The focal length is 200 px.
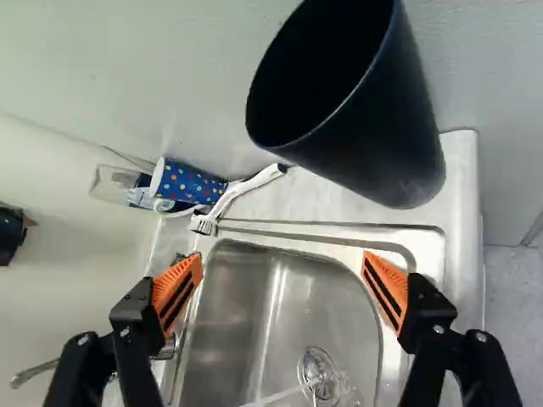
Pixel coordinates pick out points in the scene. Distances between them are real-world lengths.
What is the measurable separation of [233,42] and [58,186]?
0.522 metres

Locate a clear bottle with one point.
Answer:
[113, 184]

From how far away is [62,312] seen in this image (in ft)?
1.390

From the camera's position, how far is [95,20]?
0.143m

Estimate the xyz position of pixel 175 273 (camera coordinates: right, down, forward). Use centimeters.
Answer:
(-7.5, 4.5, 14.6)

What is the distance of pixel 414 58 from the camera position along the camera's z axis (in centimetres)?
8.2

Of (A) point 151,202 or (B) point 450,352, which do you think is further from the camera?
(A) point 151,202

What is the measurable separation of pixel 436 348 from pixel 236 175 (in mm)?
421

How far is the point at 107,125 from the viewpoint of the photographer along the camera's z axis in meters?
0.328

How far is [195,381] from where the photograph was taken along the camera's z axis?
459mm

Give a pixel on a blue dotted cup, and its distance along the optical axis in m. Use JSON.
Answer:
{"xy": [191, 182], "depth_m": 0.437}

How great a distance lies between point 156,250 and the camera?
0.531 m

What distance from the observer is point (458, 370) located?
0.104m

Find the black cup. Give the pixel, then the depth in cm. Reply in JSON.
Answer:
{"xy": [373, 111], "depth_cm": 7.9}

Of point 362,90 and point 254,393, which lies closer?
point 362,90

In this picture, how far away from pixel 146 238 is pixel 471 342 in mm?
626

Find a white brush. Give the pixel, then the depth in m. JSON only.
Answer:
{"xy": [243, 186], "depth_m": 0.393}

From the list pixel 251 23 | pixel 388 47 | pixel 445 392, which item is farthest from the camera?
pixel 445 392

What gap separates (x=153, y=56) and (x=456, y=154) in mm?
280

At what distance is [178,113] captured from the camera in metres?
0.252

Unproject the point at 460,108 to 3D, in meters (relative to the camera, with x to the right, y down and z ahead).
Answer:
(0.149, -0.084, 0.164)
